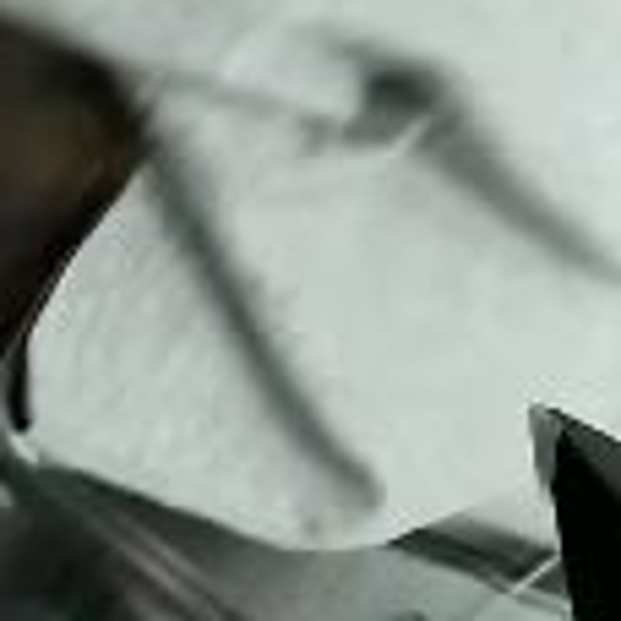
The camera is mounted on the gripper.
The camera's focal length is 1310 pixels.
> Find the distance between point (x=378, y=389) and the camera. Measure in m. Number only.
0.371
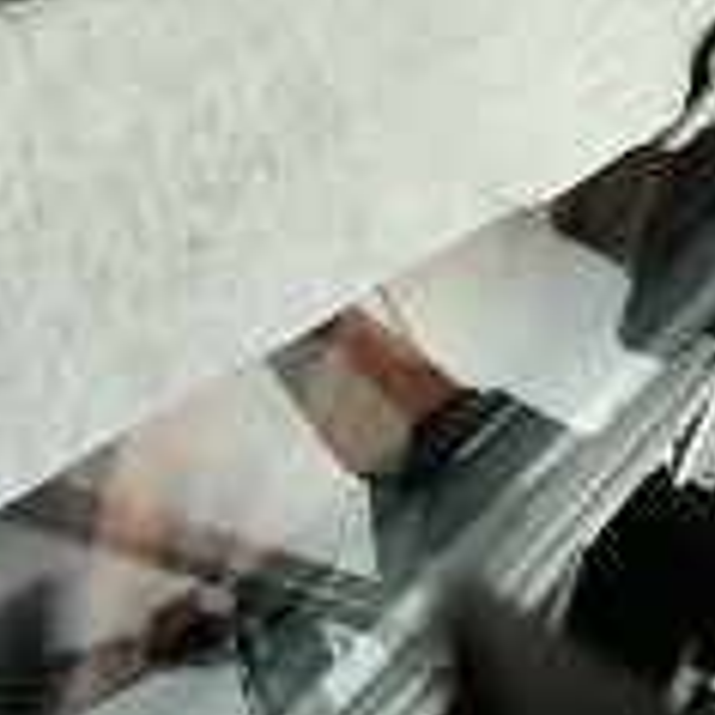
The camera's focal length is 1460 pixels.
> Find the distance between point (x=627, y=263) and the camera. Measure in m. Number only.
0.729
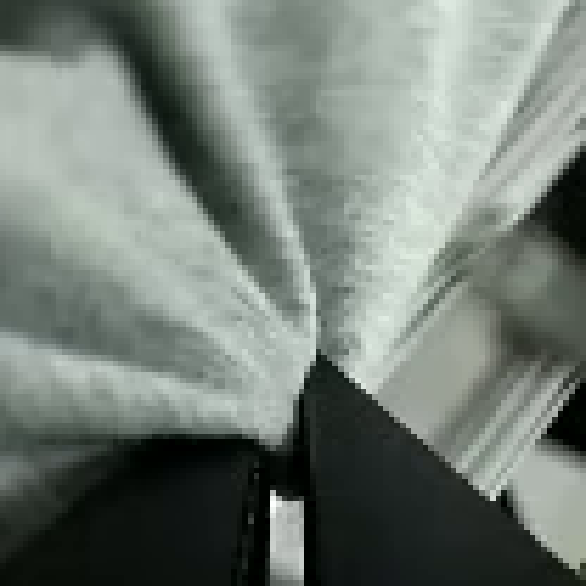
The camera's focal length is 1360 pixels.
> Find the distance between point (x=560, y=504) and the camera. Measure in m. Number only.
0.751
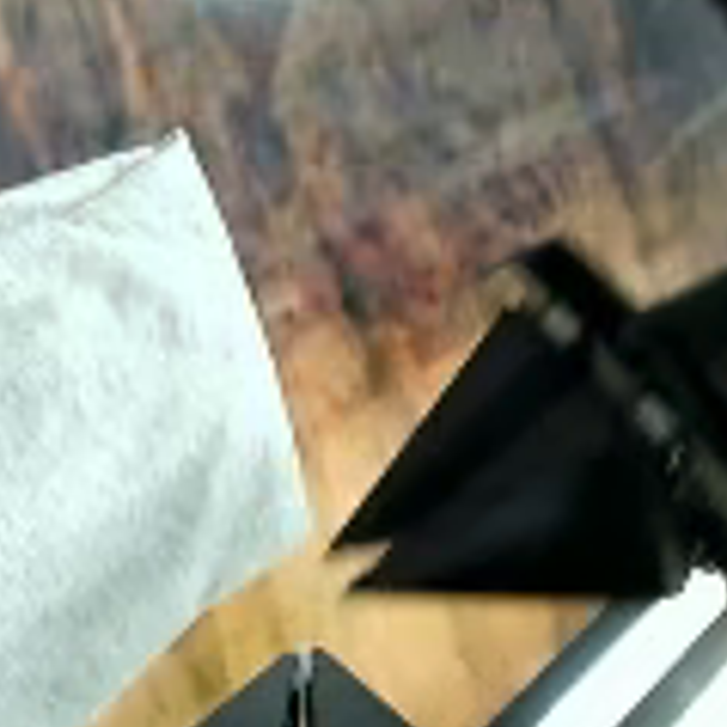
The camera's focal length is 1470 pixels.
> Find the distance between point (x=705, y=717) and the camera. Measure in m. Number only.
0.753
